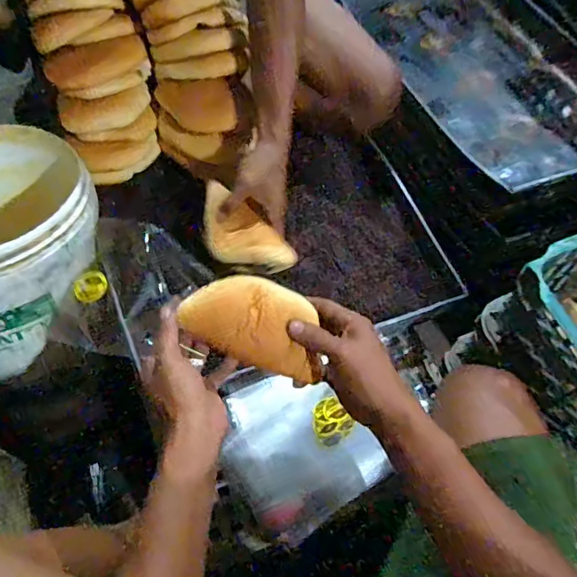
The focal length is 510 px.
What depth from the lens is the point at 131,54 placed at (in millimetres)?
711

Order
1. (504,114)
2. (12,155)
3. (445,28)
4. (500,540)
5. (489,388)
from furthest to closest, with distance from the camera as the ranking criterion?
(445,28)
(504,114)
(12,155)
(489,388)
(500,540)

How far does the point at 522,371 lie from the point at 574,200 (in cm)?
38.2

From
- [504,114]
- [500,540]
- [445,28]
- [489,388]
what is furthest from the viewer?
[445,28]

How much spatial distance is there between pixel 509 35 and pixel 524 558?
110.3 cm

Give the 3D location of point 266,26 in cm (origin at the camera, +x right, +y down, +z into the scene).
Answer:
(-3.3, -31.9, 64.4)

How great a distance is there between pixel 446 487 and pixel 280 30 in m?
0.542

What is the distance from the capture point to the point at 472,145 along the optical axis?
0.995 metres

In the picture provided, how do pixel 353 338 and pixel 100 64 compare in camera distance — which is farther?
pixel 100 64

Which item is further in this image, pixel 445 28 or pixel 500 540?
pixel 445 28

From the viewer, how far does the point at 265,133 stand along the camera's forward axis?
2.132 ft

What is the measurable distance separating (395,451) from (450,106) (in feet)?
2.654

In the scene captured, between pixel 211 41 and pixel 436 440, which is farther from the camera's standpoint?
pixel 211 41

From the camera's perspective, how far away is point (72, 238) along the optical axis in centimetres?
61.5

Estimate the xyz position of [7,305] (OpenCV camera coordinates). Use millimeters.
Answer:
(-346, 22, 587)

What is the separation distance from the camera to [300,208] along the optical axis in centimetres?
76.3

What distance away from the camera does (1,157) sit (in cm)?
74.9

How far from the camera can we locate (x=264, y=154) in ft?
2.135

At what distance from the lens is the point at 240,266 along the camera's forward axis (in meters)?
0.655

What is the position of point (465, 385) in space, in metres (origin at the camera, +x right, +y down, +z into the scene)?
(0.217, 0.125, 0.662)

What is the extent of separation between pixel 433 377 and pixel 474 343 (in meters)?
0.138

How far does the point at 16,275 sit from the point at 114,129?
10.33 inches

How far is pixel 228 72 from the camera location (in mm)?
698
